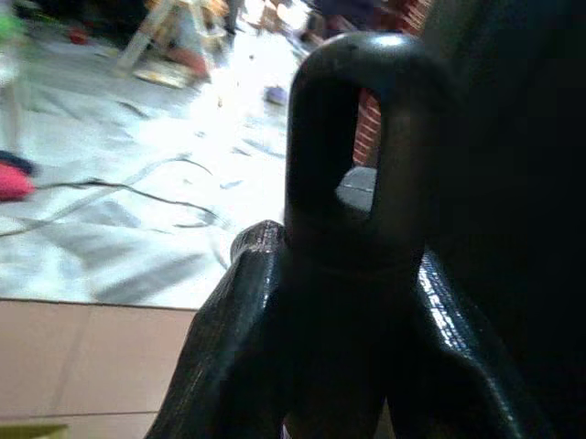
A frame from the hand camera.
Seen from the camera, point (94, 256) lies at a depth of 43.6 inches.
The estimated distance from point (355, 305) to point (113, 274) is 45.4 inches.
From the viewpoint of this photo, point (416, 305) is 2.5 inches away.
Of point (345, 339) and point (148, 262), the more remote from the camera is point (148, 262).
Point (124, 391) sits 33.6 inches from the camera.
